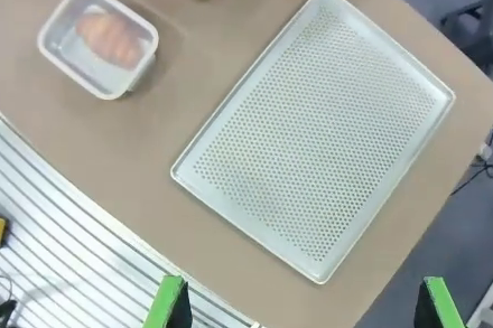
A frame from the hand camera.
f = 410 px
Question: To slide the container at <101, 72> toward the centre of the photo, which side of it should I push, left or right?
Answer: left

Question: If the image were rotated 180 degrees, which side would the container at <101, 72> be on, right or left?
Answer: right

